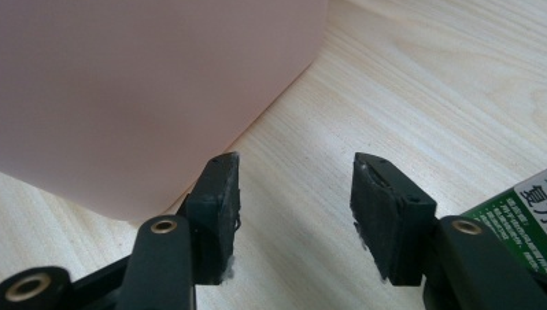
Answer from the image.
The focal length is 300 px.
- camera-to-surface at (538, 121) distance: 149 millimetres
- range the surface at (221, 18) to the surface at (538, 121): 159 millimetres
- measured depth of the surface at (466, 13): 185 millimetres
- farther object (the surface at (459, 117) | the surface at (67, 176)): the surface at (459, 117)
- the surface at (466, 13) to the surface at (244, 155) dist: 164 millimetres
